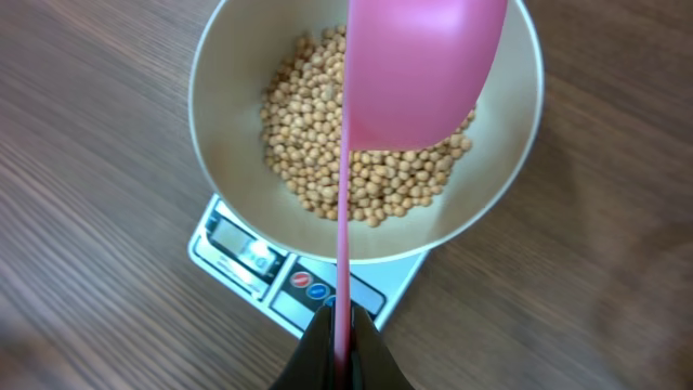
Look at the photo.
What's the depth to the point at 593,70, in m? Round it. 0.24 m.
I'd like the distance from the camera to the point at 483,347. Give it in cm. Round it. 24 cm.
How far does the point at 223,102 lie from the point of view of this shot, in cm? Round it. 20 cm.
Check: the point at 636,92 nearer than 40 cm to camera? Yes.
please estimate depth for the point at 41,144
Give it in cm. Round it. 32 cm.
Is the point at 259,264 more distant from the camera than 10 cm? Yes.
